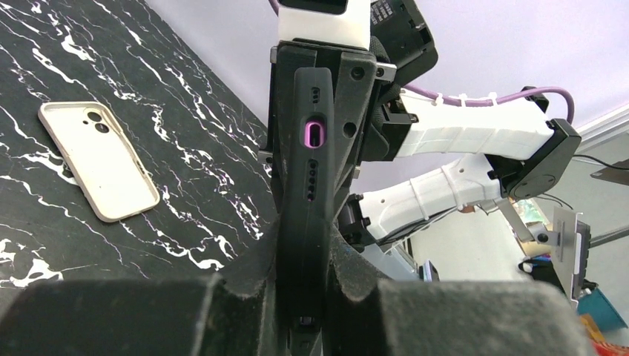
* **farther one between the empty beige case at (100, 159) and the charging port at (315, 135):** The empty beige case.
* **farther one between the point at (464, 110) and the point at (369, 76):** The point at (464, 110).
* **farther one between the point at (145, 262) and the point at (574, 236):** The point at (574, 236).
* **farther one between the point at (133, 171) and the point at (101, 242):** The point at (133, 171).
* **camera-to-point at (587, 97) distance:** 637 mm.
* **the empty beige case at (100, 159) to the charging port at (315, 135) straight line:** 372 mm.
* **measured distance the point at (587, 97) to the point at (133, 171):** 829 mm.
